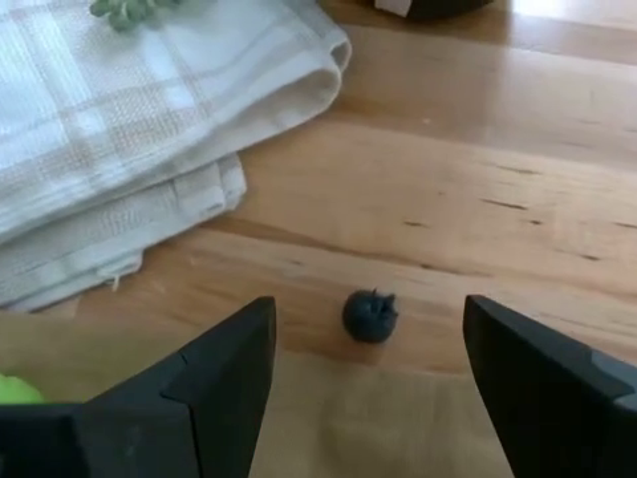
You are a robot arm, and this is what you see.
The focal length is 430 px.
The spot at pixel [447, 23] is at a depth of 16.3 centimetres.
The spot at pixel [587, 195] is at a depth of 13.8 centimetres.
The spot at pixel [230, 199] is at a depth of 13.5 centimetres.
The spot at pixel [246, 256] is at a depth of 13.5 centimetres.
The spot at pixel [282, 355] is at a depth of 12.5 centimetres.
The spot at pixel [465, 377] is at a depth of 12.0 centimetres.
